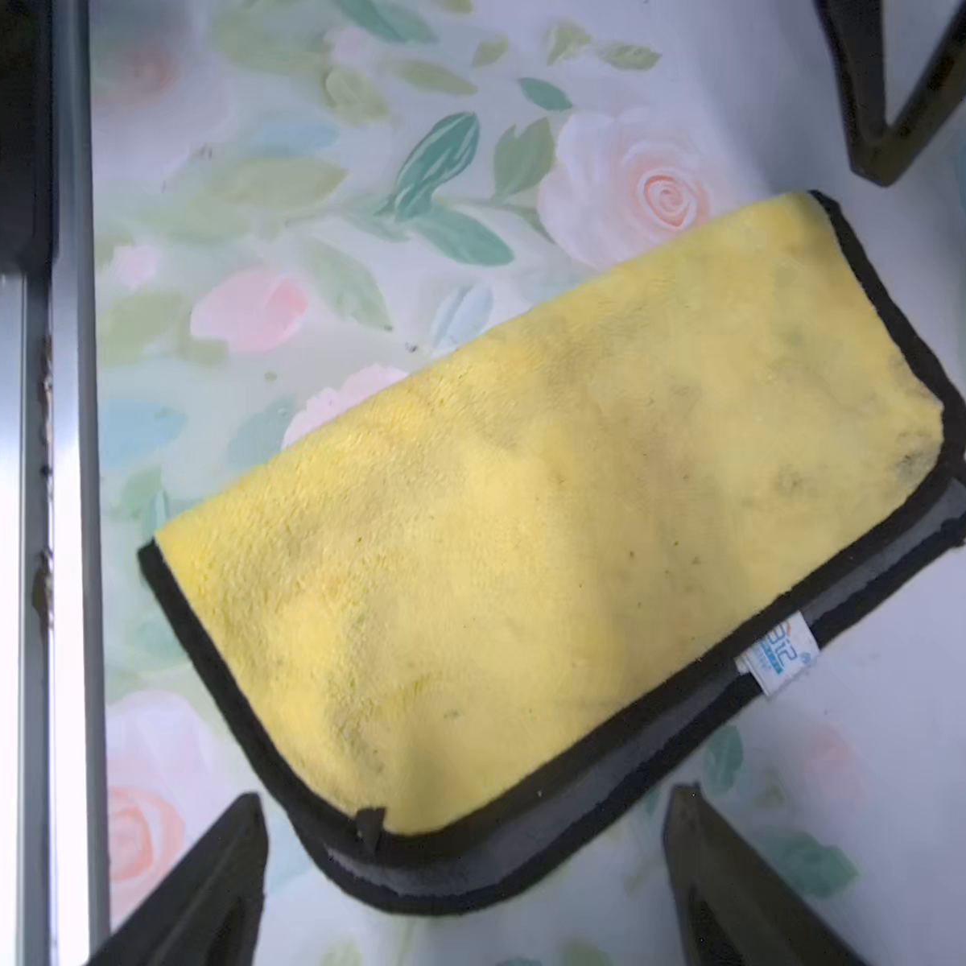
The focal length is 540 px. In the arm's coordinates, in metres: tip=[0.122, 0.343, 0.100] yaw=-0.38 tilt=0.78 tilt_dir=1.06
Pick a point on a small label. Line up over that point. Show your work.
Small label: pixel (784, 652)
Going straight down, the gripper lands at: (422, 754)
Gap right in the picture ≈ 0.129 m
Gap up in the picture ≈ 0.031 m
Picture right, in the arm's axes = (cos(yaw), sin(yaw)) = (cos(-0.38), sin(-0.38)) = (0.929, -0.371)
Picture up, in the arm's axes = (-sin(yaw), cos(yaw)) = (0.371, 0.929)
Move = gap right × picture right + gap up × picture up = 0.129 × (0.929, -0.371) + 0.031 × (0.371, 0.929) = (0.131, -0.019) m
Target = tip + move = (0.122, 0.343) + (0.131, -0.019) = (0.253, 0.324) m
Length of the move = √(0.131² + (-0.019)²) = 0.132 m
Lined up before moving (within 0.02 m)? 0.132 ≥ 0.02, so no
